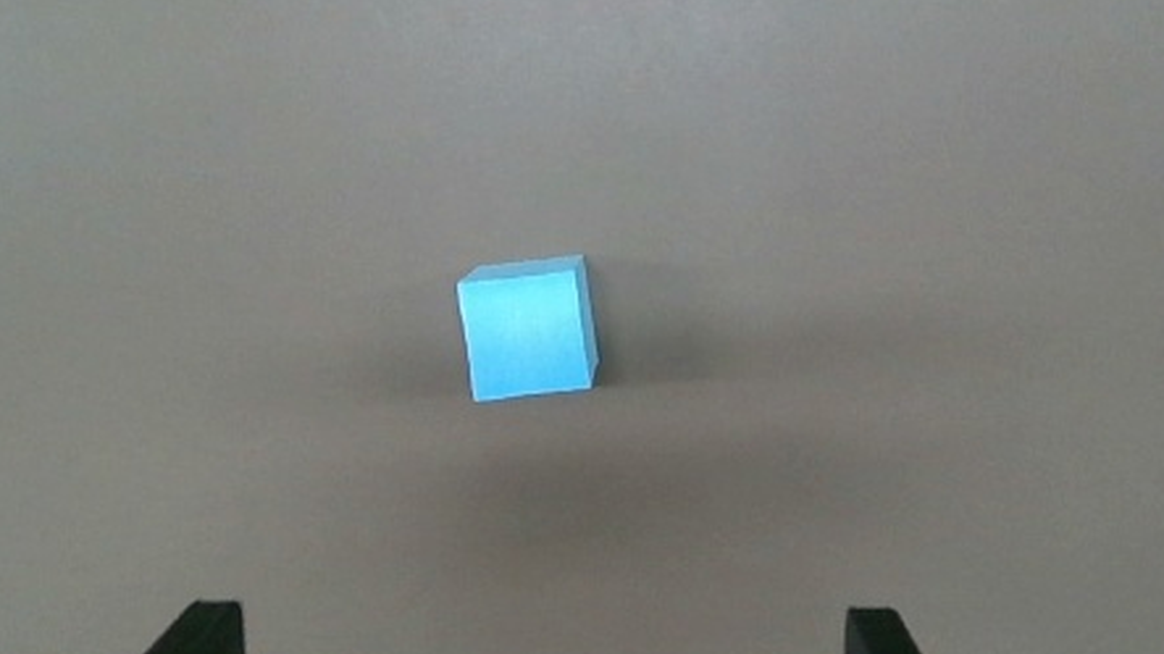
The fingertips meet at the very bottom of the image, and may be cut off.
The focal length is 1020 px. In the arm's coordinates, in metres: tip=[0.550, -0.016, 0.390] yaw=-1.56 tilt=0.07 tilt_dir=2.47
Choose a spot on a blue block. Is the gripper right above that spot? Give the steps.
Blue block: at (526, 311)
Going straight down, the gripper lands at: (628, 251)
Error right in the picture ≈ -0.047 m
Error up in the picture ≈ -0.017 m
Picture right, in the arm's axes = (cos(yaw), sin(yaw)) = (cos(-1.56), sin(-1.56)) = (0.011, -1.000)
Picture up, in the arm's axes = (-sin(yaw), cos(yaw)) = (1.000, 0.011)
Move = error right · picture right + error up · picture up = -0.047 · (0.011, -1.000) + (-0.017) · (1.000, 0.011) = (-0.018, 0.047) m
New position = tip + move = (0.550, -0.016) + (-0.018, 0.047) = (0.532, 0.031) m
Distance to move = √((-0.018)² + 0.047²) = 0.050 m
Lined up (within 0.02 m)? 0.050 ≥ 0.02, so no
